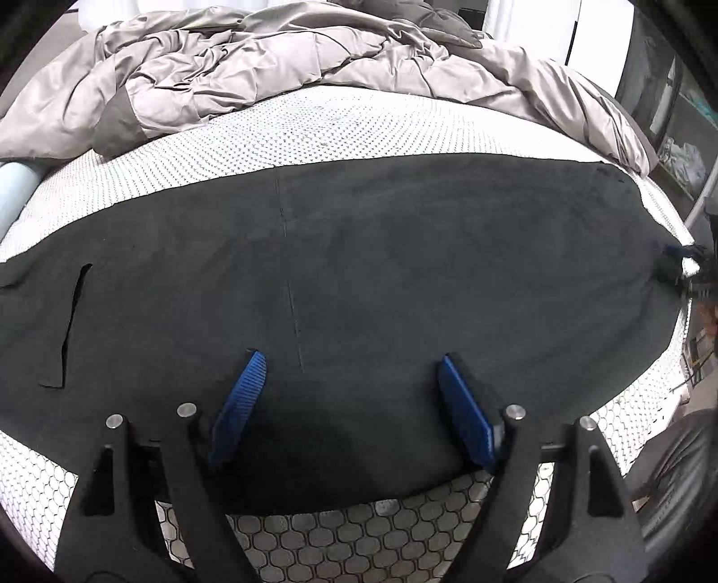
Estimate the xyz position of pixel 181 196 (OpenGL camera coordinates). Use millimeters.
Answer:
(-151, 77, -200)

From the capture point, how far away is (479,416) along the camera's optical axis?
75 millimetres

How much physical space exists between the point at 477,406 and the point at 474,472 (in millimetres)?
44

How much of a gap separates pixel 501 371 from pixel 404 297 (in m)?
0.068

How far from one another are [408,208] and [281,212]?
0.094 m

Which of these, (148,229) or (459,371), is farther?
(148,229)

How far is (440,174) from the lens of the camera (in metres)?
0.231

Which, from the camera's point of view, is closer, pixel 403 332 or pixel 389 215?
pixel 403 332

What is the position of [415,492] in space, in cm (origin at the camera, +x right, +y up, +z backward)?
(2.7, -8.8, -9.0)

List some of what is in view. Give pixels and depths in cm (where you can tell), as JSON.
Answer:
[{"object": "pocket slit", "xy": [72, 323]}, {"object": "rumpled grey duvet", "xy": [278, 62], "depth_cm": 42.6}, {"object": "pale bolster", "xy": [14, 189]}, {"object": "black pants", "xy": [382, 278], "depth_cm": 15.7}]

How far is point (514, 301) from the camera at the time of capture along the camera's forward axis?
0.494ft

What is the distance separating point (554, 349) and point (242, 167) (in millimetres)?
310

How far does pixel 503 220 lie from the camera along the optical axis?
20.0cm

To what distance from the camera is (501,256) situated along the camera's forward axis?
17.4cm

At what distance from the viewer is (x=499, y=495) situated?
42 millimetres

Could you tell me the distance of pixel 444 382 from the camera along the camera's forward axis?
0.112 meters

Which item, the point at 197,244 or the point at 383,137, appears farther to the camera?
the point at 383,137

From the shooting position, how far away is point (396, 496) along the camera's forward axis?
0.293 feet
